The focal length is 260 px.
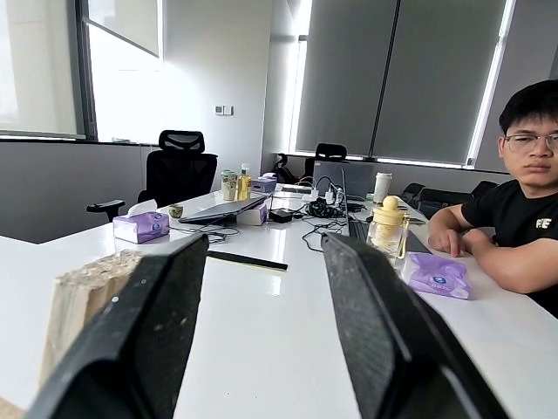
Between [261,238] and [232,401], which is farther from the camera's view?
[261,238]

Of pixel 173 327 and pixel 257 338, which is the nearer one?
pixel 173 327

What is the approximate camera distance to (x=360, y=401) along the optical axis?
71mm

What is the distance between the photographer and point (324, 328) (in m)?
0.431

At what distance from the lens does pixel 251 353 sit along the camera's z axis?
36.6 cm

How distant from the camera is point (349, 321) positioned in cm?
7.6

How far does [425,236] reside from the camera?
0.966 metres

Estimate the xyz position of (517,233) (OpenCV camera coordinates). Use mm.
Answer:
(691, 26, 740)

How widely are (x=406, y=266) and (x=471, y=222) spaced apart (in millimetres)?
524

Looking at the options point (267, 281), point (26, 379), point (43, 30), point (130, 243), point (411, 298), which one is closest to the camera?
point (411, 298)

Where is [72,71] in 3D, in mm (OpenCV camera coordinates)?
(-1244, -961, 1649)

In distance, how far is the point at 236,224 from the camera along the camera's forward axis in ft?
3.059

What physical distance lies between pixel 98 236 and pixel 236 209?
39.2 cm

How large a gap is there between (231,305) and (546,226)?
0.786 metres

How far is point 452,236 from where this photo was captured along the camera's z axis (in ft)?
2.653

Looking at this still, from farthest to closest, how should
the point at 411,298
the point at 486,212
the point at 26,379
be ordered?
the point at 486,212 → the point at 26,379 → the point at 411,298

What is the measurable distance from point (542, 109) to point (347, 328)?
2.771ft

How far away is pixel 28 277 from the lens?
1.647 ft

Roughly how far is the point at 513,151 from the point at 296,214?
680mm

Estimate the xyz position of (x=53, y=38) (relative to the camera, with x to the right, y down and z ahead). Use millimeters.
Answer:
(-1268, -1082, 1509)

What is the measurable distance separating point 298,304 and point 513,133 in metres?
0.682

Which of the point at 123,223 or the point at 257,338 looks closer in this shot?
the point at 257,338

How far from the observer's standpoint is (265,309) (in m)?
0.467
